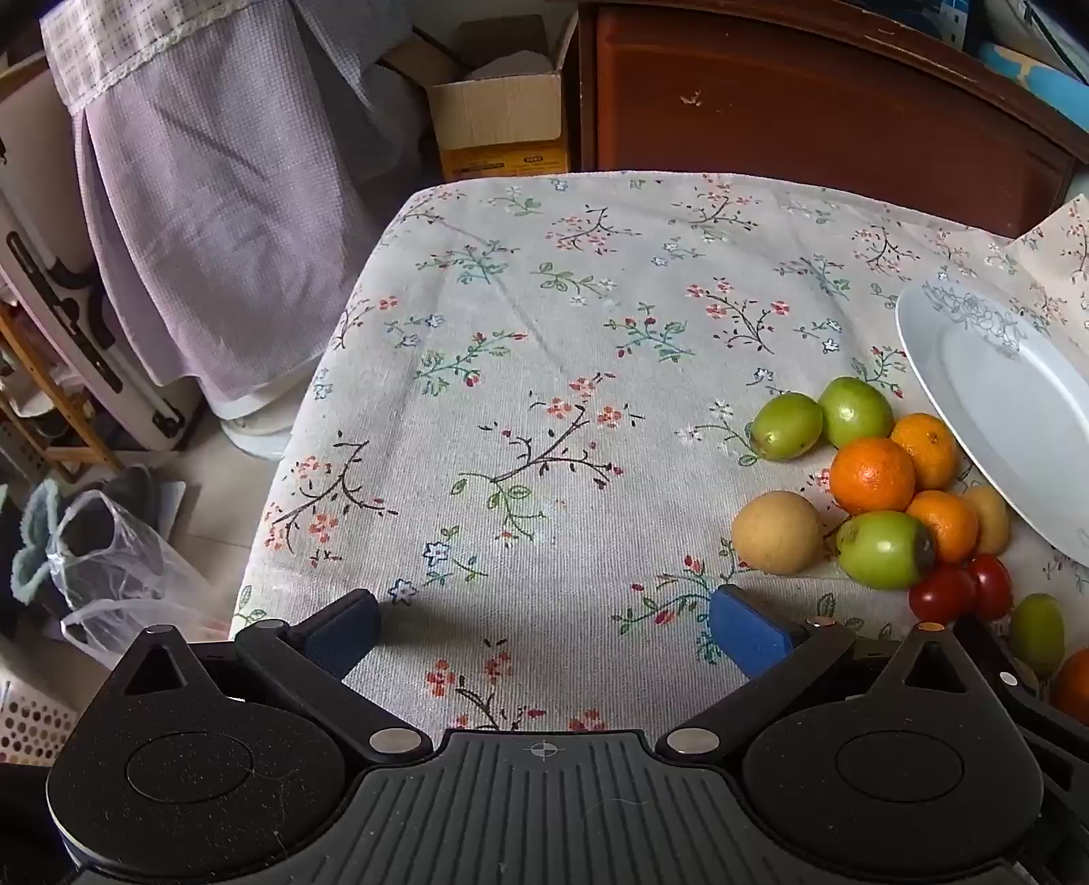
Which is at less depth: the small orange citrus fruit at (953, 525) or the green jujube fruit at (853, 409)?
The small orange citrus fruit.

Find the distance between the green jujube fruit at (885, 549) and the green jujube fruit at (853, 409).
6.3 centimeters.

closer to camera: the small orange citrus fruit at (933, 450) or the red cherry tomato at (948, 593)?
The red cherry tomato.

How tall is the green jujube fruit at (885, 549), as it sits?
3.1 centimeters.

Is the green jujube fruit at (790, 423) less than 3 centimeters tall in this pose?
Yes.

